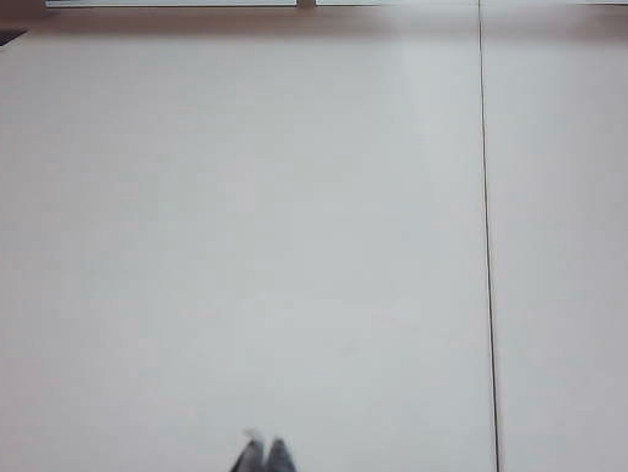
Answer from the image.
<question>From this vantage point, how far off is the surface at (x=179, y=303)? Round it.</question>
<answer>I'd estimate 0.29 m.</answer>
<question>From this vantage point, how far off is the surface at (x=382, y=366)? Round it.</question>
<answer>I'd estimate 0.25 m.</answer>
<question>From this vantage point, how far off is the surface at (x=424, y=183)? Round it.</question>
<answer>I'd estimate 0.36 m.</answer>
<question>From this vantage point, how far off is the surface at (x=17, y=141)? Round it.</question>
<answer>I'd estimate 0.44 m.</answer>
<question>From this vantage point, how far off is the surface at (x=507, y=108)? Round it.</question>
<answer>I'd estimate 0.43 m.</answer>
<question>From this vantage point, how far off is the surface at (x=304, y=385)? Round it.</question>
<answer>I'd estimate 0.25 m.</answer>
